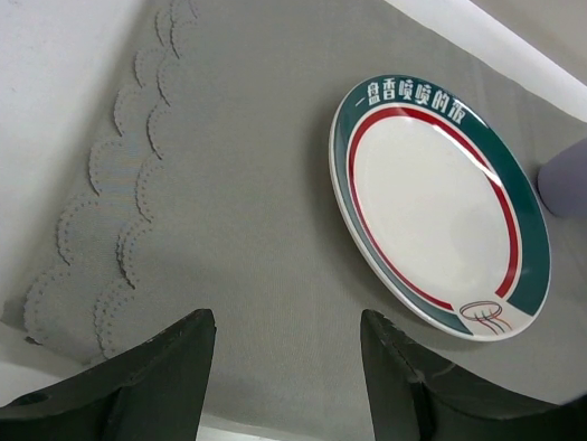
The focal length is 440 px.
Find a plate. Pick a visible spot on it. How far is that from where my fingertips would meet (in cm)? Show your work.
Where the fingertips would meet: pixel (293, 319), depth ~ 14.9 cm
Plate: pixel (442, 203), depth ~ 32.0 cm
Forward = object depth - fingertip depth = 32.0 - 14.9 = 17.1 cm
Right of the fingertips ~ 10.2 cm
Down from the fingertips ~ -6.6 cm
Distance = sqrt(forward**2 + right**2 + down**2) = sqrt(17.1**2 + 10.2**2 + (-6.6)**2) = 21.0 cm
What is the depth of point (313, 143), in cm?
27.8
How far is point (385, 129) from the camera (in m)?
0.313
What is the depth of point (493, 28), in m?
0.489
